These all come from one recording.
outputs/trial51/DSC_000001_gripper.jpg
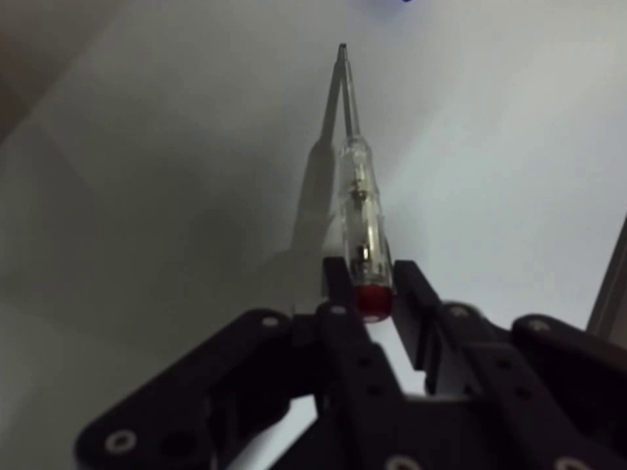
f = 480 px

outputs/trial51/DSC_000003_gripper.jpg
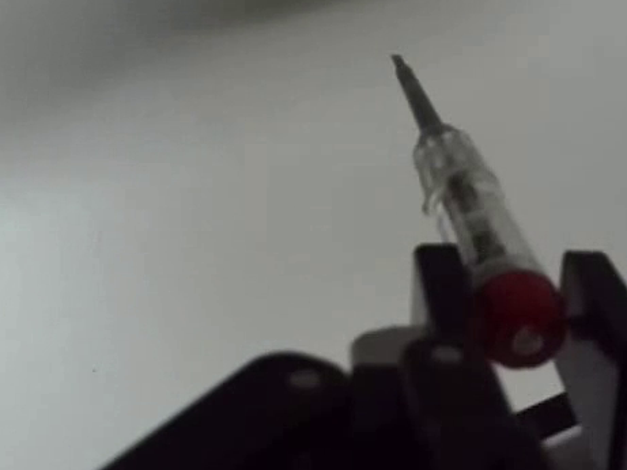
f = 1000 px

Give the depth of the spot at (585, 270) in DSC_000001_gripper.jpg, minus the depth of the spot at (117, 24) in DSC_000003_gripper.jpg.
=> -7.0 cm.
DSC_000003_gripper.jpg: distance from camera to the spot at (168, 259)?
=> 39.4 cm.
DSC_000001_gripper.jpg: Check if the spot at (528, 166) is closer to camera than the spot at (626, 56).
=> Yes.
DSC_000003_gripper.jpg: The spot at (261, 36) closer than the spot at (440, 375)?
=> No.
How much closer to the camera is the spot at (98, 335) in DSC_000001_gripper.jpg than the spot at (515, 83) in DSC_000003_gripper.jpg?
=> 26.9 cm.
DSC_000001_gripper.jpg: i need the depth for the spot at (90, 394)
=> 15.6 cm.
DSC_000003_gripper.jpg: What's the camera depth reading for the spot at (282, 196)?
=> 40.5 cm.
